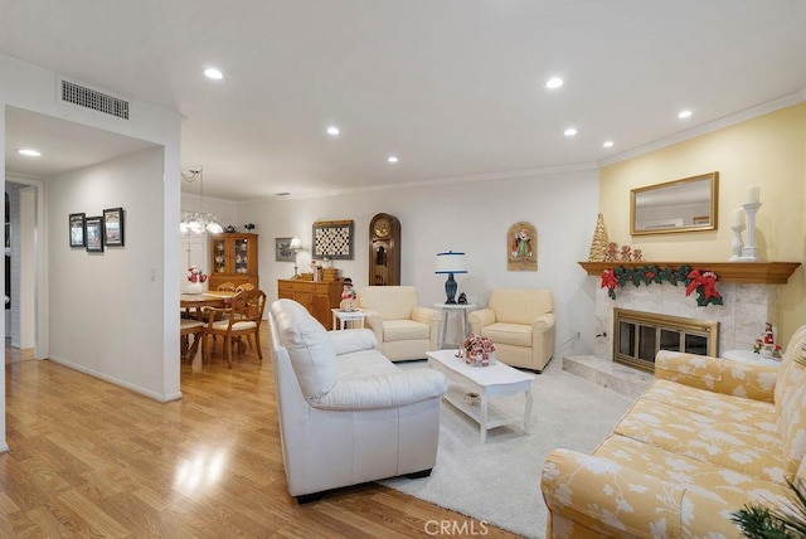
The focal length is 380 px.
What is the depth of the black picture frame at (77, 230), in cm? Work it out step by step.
Edge pixels: (77, 213), (77, 248)
Physical span ~ 37.0 cm
Apparent span = 248 - 213 = 35 px
Distance = focal length * physical span / apparent span = 380 * 37.0 / 35 = 401.7 cm
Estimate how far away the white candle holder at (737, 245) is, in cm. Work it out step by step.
Edge pixels: (737, 225), (736, 260)
Physical span ~ 30.1 cm
Apparent span = sqrt((737 - 736)**2 + (260 - 225)**2) = 35 px
Distance = focal length * physical span / apparent span = 380 * 30.1 / 35 = 326.8 cm
